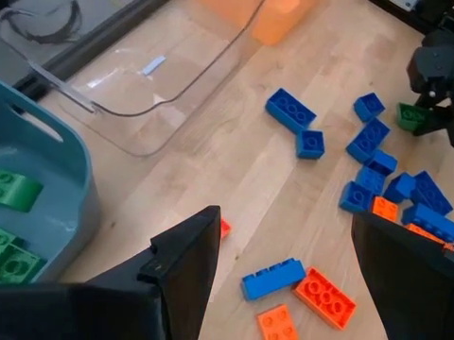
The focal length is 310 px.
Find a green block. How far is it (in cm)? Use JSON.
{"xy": [1, 187], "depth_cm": 29.5}
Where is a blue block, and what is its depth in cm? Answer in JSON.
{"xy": [285, 273], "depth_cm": 31.4}
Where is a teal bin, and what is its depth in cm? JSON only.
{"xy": [6, 143], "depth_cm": 32.4}
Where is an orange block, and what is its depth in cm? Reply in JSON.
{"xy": [276, 325], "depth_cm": 30.4}
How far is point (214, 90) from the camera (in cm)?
42.3
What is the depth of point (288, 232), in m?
0.365
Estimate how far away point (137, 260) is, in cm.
6.9
